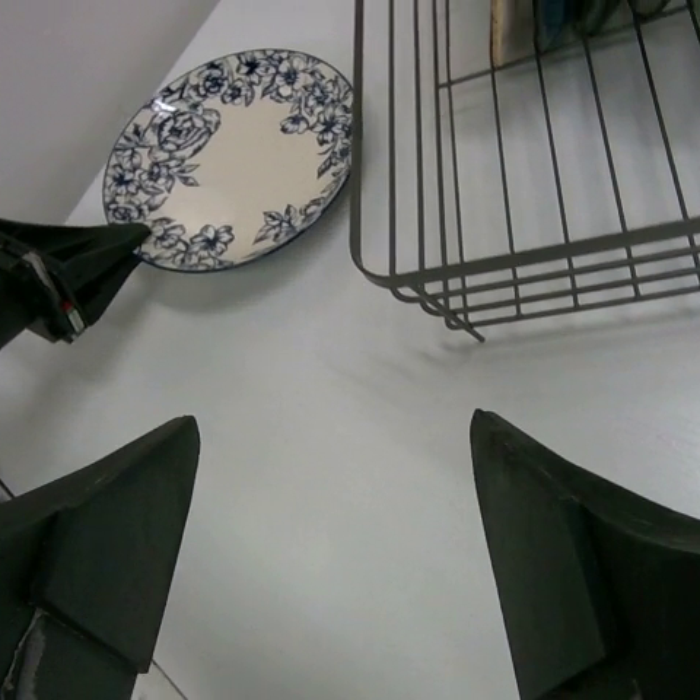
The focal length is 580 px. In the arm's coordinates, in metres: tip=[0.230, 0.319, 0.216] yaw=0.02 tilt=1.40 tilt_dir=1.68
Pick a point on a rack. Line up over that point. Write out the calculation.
Rack: pixel (592, 174)
Spot straight below the gripper: (502, 549)
Offset right in the image ≈ 0.086 m
Offset up in the image ≈ 0.210 m
Image right, in the arm's axes = (cos(yaw), sin(yaw)) = (cos(0.02), sin(0.02)) = (1.000, 0.020)
Image up, in the arm's axes = (-sin(yaw), cos(yaw)) = (-0.020, 1.000)
Move = offset right * image right + offset up * image up = 0.086 * (1.000, 0.020) + 0.210 * (-0.020, 1.000) = (0.082, 0.212) m
Target = tip + move = (0.230, 0.319) + (0.082, 0.212) = (0.312, 0.531) m
Distance to move = sqrt(0.082^2 + 0.212^2) = 0.227 m
Lined up already (within 0.02 m)? 0.227 >= 0.02, so no
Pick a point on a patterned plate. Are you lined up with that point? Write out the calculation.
Patterned plate: pixel (229, 164)
Spot straight below the gripper: (502, 549)
Offset right in the image ≈ -0.183 m
Offset up in the image ≈ 0.328 m
Image right, in the arm's axes = (cos(yaw), sin(yaw)) = (cos(0.02), sin(0.02)) = (1.000, 0.020)
Image up, in the arm's axes = (-sin(yaw), cos(yaw)) = (-0.020, 1.000)
Move = offset right * image right + offset up * image up = -0.183 * (1.000, 0.020) + 0.328 * (-0.020, 1.000) = (-0.190, 0.324) m
Target = tip + move = (0.230, 0.319) + (-0.190, 0.324) = (0.040, 0.643) m
Distance to move = sqrt((-0.190)^2 + 0.324^2) = 0.376 m
Lined up (within 0.02 m)? 0.376 >= 0.02, so no
